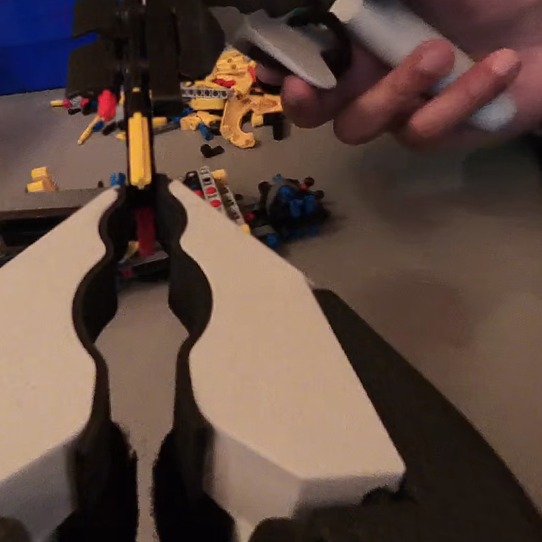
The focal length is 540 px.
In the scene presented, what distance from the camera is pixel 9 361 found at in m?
0.07

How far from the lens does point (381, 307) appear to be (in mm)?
263

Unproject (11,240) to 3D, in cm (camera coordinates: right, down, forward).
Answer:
(-14.0, -1.6, 26.6)

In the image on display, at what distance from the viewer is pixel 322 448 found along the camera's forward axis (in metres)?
0.07

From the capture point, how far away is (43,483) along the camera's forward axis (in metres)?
0.06

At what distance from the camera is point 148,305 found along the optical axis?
10.91 inches

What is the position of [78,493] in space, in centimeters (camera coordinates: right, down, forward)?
(-2.6, 3.0, 7.0)

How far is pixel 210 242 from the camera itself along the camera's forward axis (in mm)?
108

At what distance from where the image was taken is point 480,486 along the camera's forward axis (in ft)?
0.24

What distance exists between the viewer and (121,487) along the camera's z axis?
20.2cm

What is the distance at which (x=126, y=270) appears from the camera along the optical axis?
0.937 ft

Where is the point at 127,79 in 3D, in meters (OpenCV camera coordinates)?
(-0.039, -0.052, 0.138)

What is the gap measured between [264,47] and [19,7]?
1.226ft
